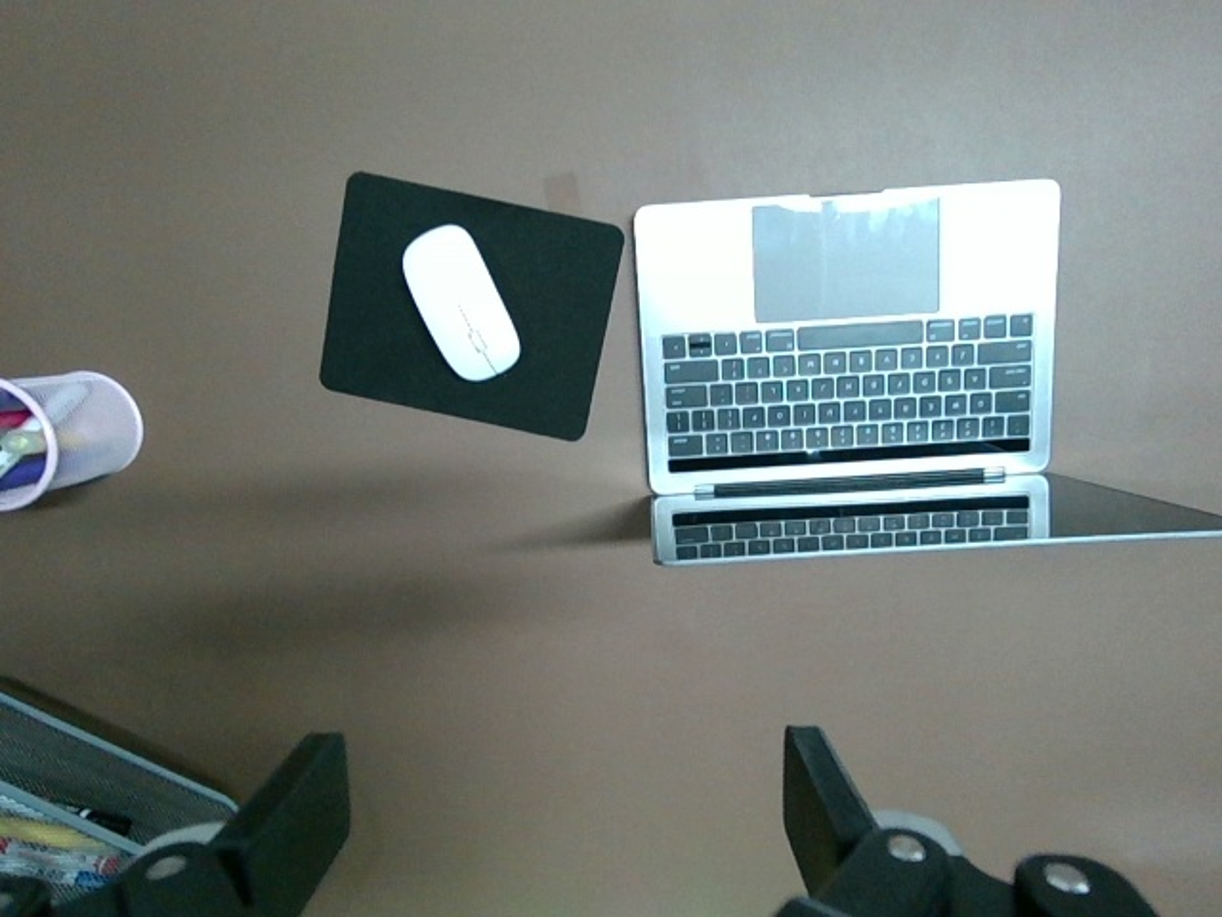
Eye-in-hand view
Q: how long the keyboard located at 753,396 in real life
(Unit: m) No need to be exact. Digits only.
A: 0.27
Q: Can you estimate how wide the keyboard located at 753,396 actually is? (Unit: m) No need to be exact. Digits only.
A: 0.10
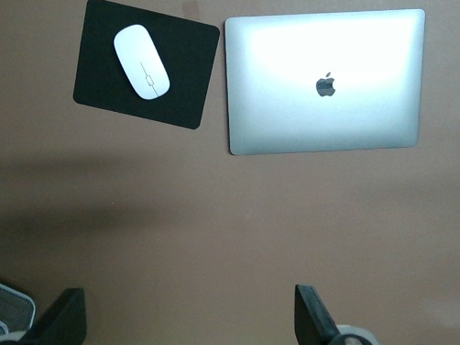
Q: how long the silver-grey laptop located at 320,82 in real life
(Unit: m) No need to be exact. Digits only.
A: 0.30
Q: Can you estimate how wide the silver-grey laptop located at 320,82 actually is? (Unit: m) No need to be exact. Digits only.
A: 0.21
